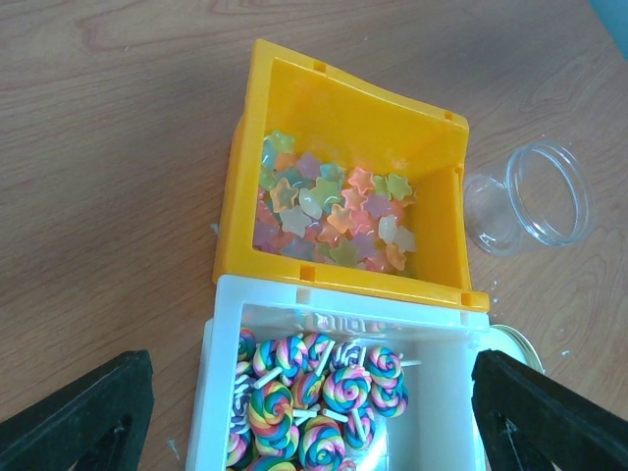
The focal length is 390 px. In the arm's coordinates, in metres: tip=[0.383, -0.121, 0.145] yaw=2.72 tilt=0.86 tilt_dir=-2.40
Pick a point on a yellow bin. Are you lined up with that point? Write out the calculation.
Yellow bin: pixel (354, 123)
Going straight down, the gripper lands at: (211, 372)
Offset right in the picture ~ 0.065 m
Offset up in the picture ~ 0.144 m
Picture right, in the arm's axes = (cos(yaw), sin(yaw)) = (cos(2.72), sin(2.72)) = (-0.912, 0.409)
Picture up, in the arm's axes = (-sin(yaw), cos(yaw)) = (-0.409, -0.912)
Move = offset right * picture right + offset up * picture up = 0.065 * (-0.912, 0.409) + 0.144 * (-0.409, -0.912) = (-0.118, -0.105) m
Goal = tip + move = (0.383, -0.121) + (-0.118, -0.105) = (0.265, -0.226) m
Length of the move = sqrt((-0.118)**2 + (-0.105)**2) = 0.158 m
Lined up (within 0.02 m)? 0.158 >= 0.02, so no
